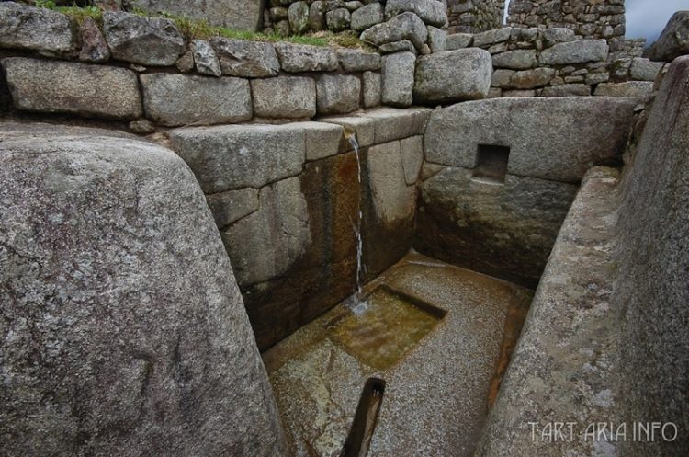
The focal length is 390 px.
What's the biggest dimension of the weathered stone slab at (516,129)?
Answer:
around 1.14 m
Please determine how far apart the rectangular stone block at (240,154) and the weathered stone slab at (516,129) are.
Answer:
around 1.56 m
